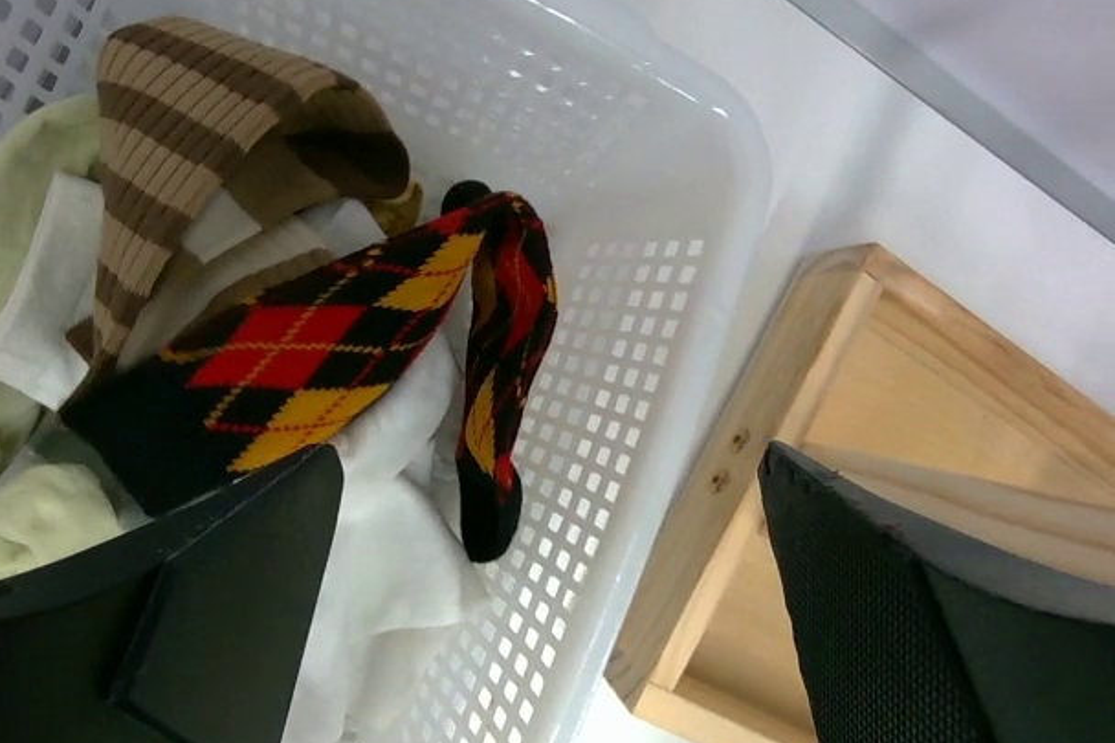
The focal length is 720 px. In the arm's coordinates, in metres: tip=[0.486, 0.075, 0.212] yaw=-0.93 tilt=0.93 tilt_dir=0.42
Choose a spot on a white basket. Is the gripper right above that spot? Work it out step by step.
White basket: pixel (514, 83)
Going straight down, the gripper lands at: (442, 425)
Gap right in the picture ≈ 0.020 m
Gap up in the picture ≈ 0.127 m
Picture right, in the arm's axes = (cos(yaw), sin(yaw)) = (cos(-0.93), sin(-0.93)) = (0.598, -0.802)
Picture up, in the arm's axes = (-sin(yaw), cos(yaw)) = (0.802, 0.598)
Move = gap right × picture right + gap up × picture up = 0.020 × (0.598, -0.802) + 0.127 × (0.802, 0.598) = (0.114, 0.060) m
New position = tip + move = (0.486, 0.075) + (0.114, 0.060) = (0.600, 0.135) m
Distance to move = √(0.114² + 0.060²) = 0.129 m
Lined up (within 0.02 m)? 0.129 ≥ 0.02, so no
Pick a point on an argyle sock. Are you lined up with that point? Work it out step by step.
Argyle sock: pixel (274, 373)
Going straight down, the gripper lands at: (442, 425)
Gap right in the picture ≈ -0.062 m
Gap up in the picture ≈ 0.021 m
Picture right, in the arm's axes = (cos(yaw), sin(yaw)) = (cos(-0.93), sin(-0.93)) = (0.598, -0.802)
Picture up, in the arm's axes = (-sin(yaw), cos(yaw)) = (0.802, 0.598)
Move = gap right × picture right + gap up × picture up = -0.062 × (0.598, -0.802) + 0.021 × (0.802, 0.598) = (-0.020, 0.062) m
New position = tip + move = (0.486, 0.075) + (-0.020, 0.062) = (0.466, 0.137) m
Distance to move = √((-0.020)² + 0.062²) = 0.065 m
Lined up (within 0.02 m)? 0.065 ≥ 0.02, so no
